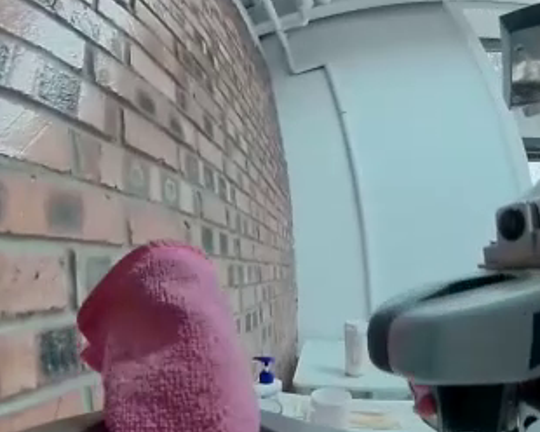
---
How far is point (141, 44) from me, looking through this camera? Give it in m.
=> It's about 0.349 m away.
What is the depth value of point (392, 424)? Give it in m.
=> Its depth is about 0.486 m.
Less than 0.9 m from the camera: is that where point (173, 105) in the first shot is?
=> yep
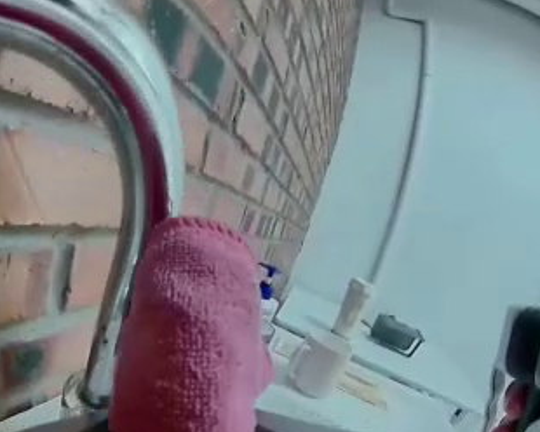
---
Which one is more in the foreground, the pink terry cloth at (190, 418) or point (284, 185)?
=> It's the pink terry cloth at (190, 418).
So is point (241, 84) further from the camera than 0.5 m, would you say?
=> nope
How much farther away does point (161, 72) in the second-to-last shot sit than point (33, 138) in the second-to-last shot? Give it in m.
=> 0.229 m.
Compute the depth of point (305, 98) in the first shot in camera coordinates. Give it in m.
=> It's 1.675 m away.
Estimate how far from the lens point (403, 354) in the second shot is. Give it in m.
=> Depth: 0.918 m.
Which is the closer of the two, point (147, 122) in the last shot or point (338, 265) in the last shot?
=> Point (147, 122) in the last shot is in front.
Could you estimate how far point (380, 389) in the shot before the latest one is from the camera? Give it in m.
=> The camera is 0.750 m from point (380, 389) in the shot before the latest one.
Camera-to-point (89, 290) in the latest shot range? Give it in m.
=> I'd say 0.150 m.
